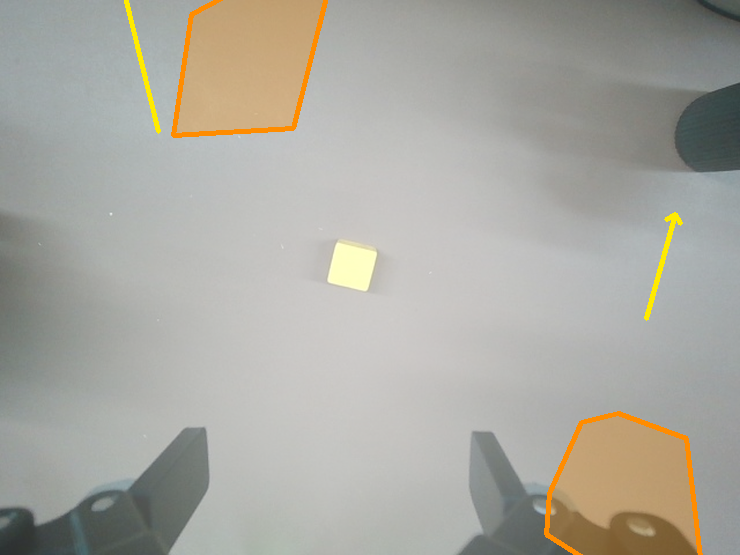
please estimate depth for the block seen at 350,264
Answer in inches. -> 20.9 inches
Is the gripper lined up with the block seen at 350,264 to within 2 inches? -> yes
